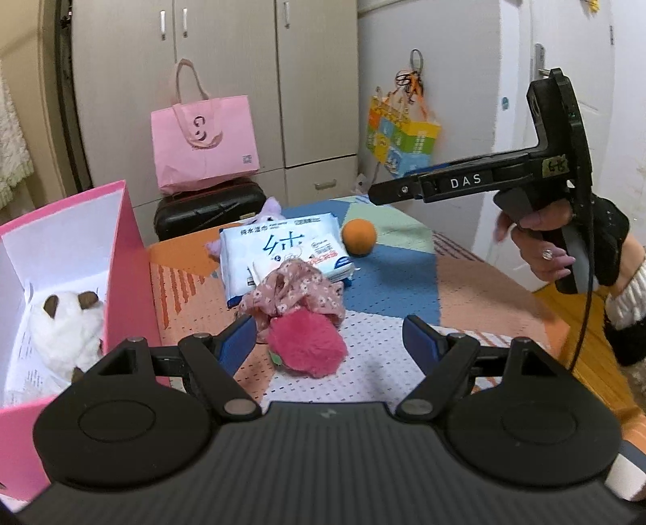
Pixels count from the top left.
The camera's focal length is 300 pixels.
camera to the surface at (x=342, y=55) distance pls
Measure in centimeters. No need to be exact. 99cm
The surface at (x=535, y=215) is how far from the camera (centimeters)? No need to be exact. 18cm
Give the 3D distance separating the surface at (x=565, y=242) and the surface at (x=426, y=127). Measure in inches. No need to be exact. 28in
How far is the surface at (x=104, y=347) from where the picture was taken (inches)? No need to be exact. 4in
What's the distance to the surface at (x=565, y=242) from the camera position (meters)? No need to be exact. 0.18m
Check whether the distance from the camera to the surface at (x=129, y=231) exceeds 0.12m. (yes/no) yes
